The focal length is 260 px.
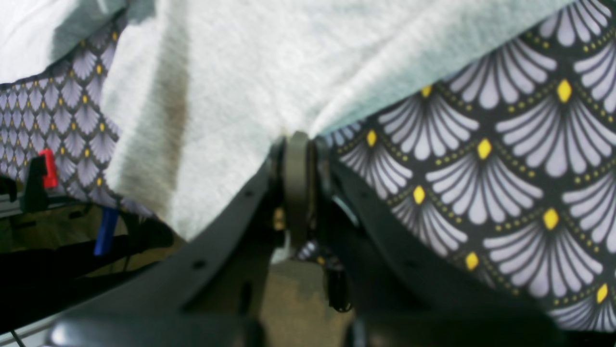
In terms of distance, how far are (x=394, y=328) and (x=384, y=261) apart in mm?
24

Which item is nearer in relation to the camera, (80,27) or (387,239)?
(387,239)

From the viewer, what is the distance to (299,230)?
3.77 inches

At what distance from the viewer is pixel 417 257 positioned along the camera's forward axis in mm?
60

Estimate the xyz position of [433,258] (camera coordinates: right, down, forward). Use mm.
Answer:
(28, 19, 60)

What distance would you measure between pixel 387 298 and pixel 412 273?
0.01 meters

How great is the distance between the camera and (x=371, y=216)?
0.241 feet

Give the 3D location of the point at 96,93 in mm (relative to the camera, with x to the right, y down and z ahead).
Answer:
(-157, -59, 193)

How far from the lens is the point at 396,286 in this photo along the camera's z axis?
5.6cm

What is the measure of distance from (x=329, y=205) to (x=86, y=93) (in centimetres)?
22.0

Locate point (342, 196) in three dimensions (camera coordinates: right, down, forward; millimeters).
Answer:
(10, 7, 83)

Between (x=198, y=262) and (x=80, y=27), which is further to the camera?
(x=80, y=27)

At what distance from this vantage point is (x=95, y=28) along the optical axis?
18.3cm

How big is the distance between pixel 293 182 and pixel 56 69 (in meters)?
0.26

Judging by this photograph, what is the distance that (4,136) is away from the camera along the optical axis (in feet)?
0.92

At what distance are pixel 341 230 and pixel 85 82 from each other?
23.0cm

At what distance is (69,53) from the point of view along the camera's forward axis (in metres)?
0.20

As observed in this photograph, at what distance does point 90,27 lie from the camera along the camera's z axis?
18.4cm

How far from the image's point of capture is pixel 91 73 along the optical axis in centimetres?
19.4

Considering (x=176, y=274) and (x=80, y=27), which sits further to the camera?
(x=80, y=27)
